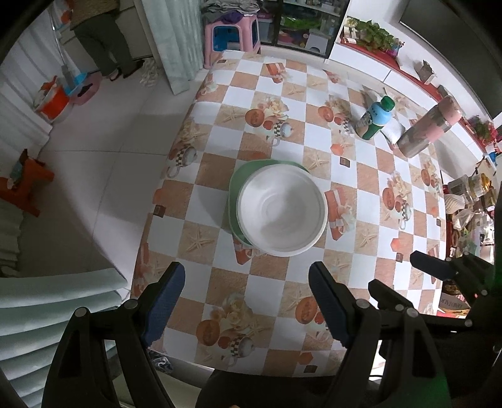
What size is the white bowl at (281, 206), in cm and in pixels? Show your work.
Physical size ≈ 12.9 cm
Opposite edges: (253, 173), (308, 248)
Size in pixels = sqrt((308 - 253)^2 + (248 - 173)^2) = 93 px
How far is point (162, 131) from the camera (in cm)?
96.3
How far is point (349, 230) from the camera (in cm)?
32.2
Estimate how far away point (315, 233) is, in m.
0.258
